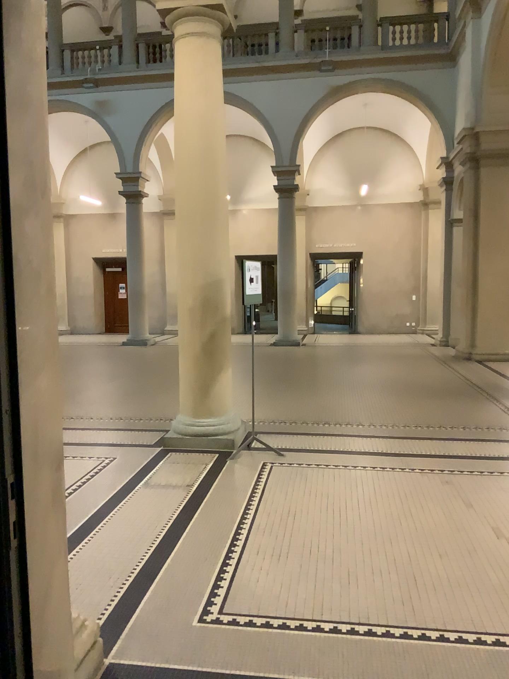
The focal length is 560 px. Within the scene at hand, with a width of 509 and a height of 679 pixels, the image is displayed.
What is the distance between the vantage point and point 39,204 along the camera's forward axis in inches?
59.1

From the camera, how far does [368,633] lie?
2.53 m

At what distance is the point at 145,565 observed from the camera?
3178 mm

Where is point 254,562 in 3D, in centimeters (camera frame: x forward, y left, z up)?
(319, -1, -131)

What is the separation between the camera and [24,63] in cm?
137

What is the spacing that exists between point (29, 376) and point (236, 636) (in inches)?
66.9

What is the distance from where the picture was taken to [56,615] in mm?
1758

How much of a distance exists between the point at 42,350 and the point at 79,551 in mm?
2199

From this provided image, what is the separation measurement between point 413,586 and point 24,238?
8.44 feet

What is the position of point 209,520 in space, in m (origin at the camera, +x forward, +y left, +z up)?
(3.79, 0.30, -1.26)

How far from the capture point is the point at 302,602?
278 centimetres

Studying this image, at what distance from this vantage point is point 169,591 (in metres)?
2.90

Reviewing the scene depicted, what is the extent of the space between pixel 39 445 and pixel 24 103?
97 centimetres

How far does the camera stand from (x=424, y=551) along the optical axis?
3307 mm

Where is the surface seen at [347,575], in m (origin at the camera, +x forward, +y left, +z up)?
(3.04, -0.51, -1.31)

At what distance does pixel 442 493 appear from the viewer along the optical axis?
4199 mm
